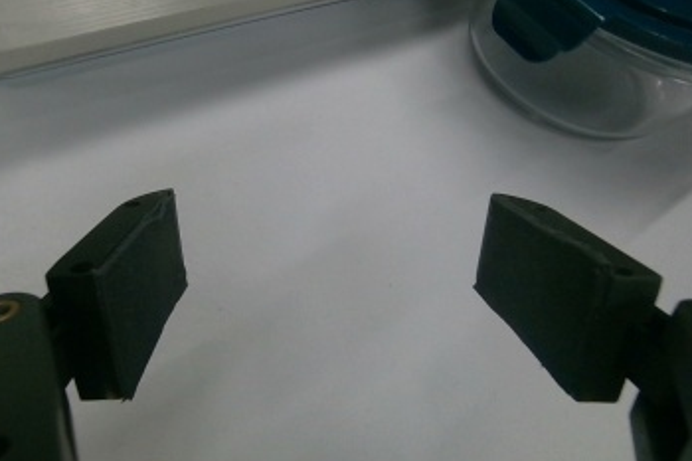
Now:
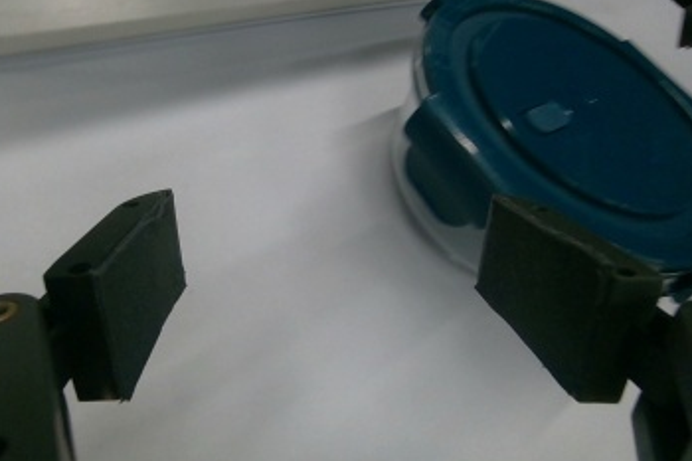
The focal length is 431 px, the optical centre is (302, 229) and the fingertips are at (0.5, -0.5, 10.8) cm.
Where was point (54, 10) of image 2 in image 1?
[65, 18]
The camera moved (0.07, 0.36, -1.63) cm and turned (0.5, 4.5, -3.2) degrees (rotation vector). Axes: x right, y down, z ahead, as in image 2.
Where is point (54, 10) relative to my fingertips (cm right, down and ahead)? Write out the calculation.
Match in image 1: (65, 18)
Lens distortion: small
Without the rotation = (65, 18) rotated by (-0.5, -4.5, 3.2) degrees = (33, -2)
Shift in x = 33 − 54 = -21 px
Pixels from centre = 33 − 302 = -269 px
Depth = (focal length × move right − pixels from centre × move ahead) / shift = (431 × 0.07 − (-269) × (-1.63)) / (-21) = (30.17 − 438.47) / (-21) = -408.3 / (-21) = 19.4 cm
Right of the camera ≈ -11.3 cm
Down from the camera ≈ -10.0 cm
From the fingertips = (right, down, depth) − fingertips = (-11.3, -10.0, 19.4) − (0.5, -0.5, 10.8) = (-11.8, -9.5, 8.6) cm
If I closed now, would that point be between the fingertips? no
